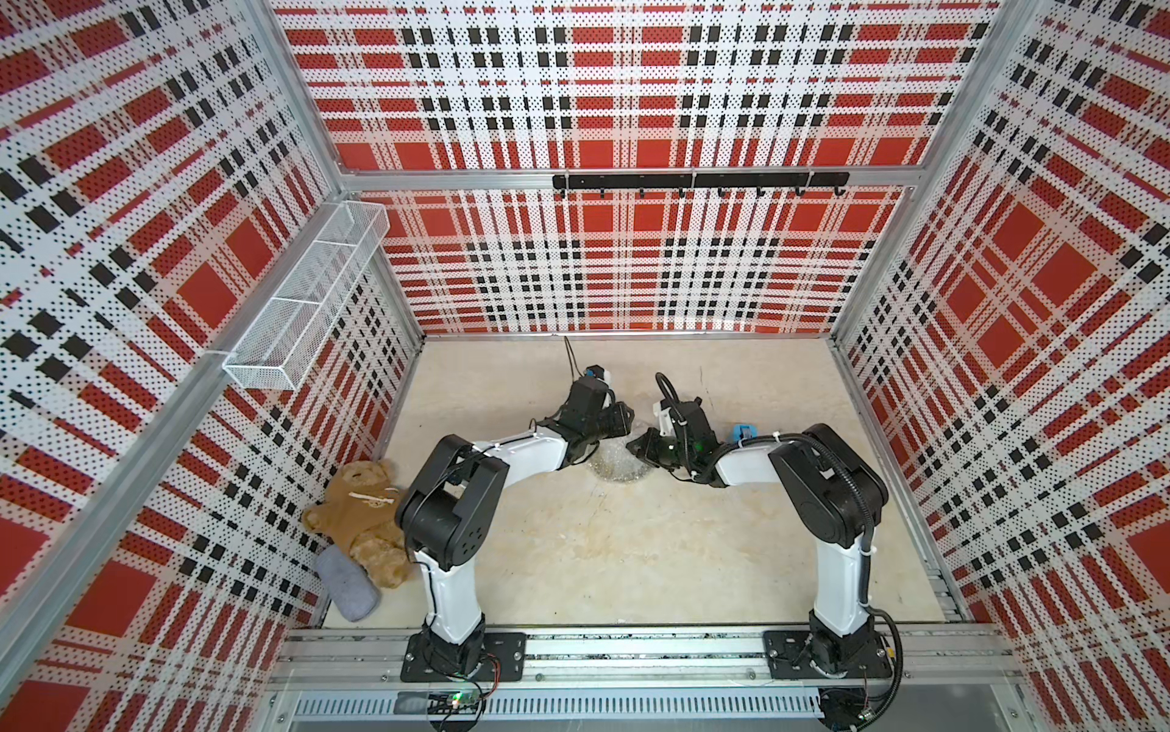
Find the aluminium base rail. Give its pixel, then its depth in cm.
(348, 678), 73.3 cm
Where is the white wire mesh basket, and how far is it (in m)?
(276, 352), 0.694 m
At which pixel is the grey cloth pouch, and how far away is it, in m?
(350, 586), 0.803 m
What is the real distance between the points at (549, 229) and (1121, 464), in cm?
103.5
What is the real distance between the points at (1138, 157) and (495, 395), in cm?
114.5
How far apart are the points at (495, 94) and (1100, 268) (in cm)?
97.2
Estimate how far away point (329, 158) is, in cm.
86.4
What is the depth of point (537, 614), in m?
0.803
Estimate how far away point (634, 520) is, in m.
0.909
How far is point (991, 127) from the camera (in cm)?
78.3
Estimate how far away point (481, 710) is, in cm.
70.2
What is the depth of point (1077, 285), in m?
0.636
